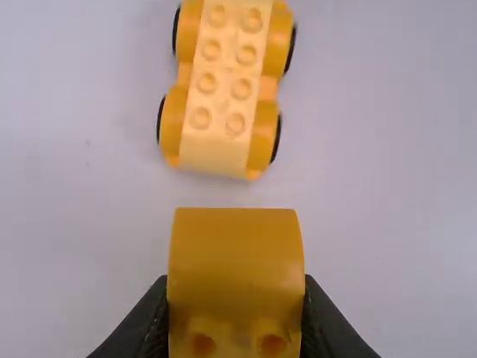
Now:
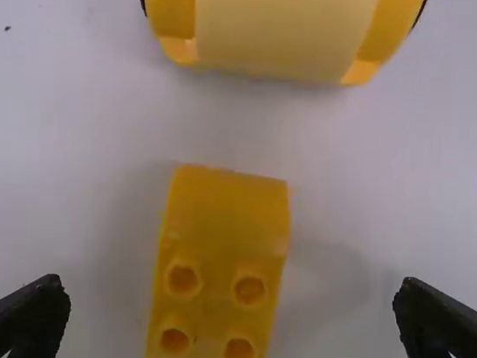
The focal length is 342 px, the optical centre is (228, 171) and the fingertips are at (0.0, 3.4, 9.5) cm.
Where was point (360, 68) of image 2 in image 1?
[252, 173]
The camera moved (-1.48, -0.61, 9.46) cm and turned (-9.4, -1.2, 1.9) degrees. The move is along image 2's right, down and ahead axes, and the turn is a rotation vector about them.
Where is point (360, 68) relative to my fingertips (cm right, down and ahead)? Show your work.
Same point in image 1: (252, 173)
Lens distortion: small
Without the rotation = (252, 173) rotated by (9.4, 1.2, -1.9) degrees = (259, 115)
Shift in x = 259 - 360 = -101 px
Pixels from centre = 259 - 228 = 31 px
Depth = (focal length * move right - pixels from centre * move ahead) / shift = (342 * (-1.48) - 31 * 9.46) / (-101) = (-506.16 - 293.26) / (-101) = -799.42 / (-101) = 7.9 cm
Right of the camera = (x - centre x) * depth / focal length = (360 - 228) * 7.9 / 342 = 3.0 cm
Down from the camera = (y - centre y) * depth / focal length = (68 - 171) * 7.9 / 342 = -2.4 cm
Offset = (right, down, depth) - fingertips = (3.0, -2.4, 7.9) - (0.0, 3.4, 9.5) = (3.0, -5.8, -1.6) cm
Between the fingers? no
